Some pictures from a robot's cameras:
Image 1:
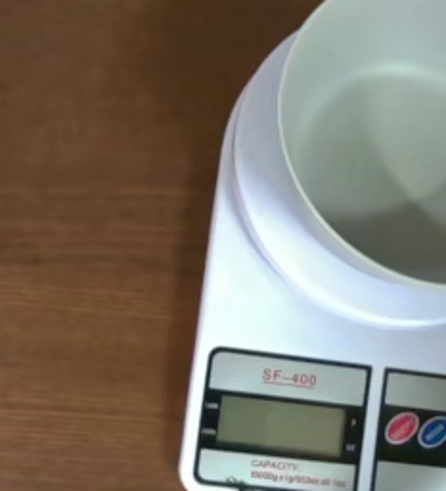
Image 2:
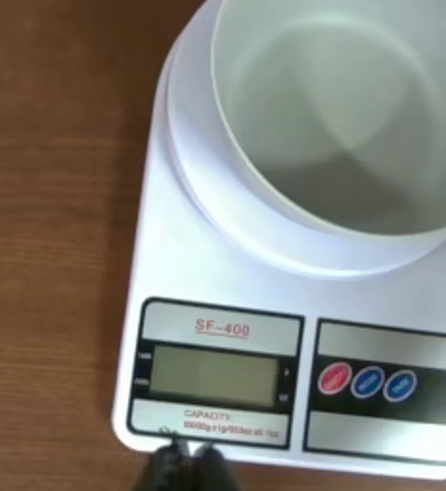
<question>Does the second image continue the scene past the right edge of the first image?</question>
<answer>yes</answer>
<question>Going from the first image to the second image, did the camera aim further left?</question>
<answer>no</answer>
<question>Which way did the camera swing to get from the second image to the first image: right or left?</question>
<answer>left</answer>
